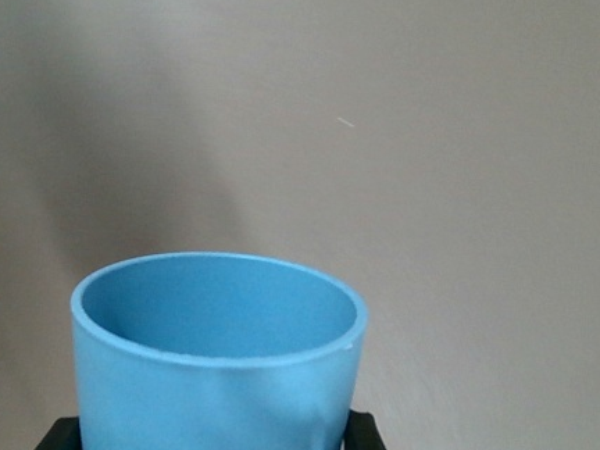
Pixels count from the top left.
**Question:** Estimate the distance between the camera and the small light-blue cup at 215,418. No need to be exact.
**Answer:** 12 centimetres

**Question:** Compute the norm of the vector from the small light-blue cup at 215,418 to the spot at 300,365. No need to be exact.
**Answer:** 2 centimetres

**Question:** depth from camera for the spot at 592,209
No need to be exact.
**Answer:** 34 centimetres

**Question:** distance from camera to the spot at 568,99? No need to be exact.
**Answer:** 34 centimetres

**Question:** Distance, the spot at 396,113 to the spot at 592,209? No need to be exact.
**Answer:** 13 centimetres

**Question:** Give me the depth of the spot at 254,110. No need to be exact.
**Answer:** 32 centimetres

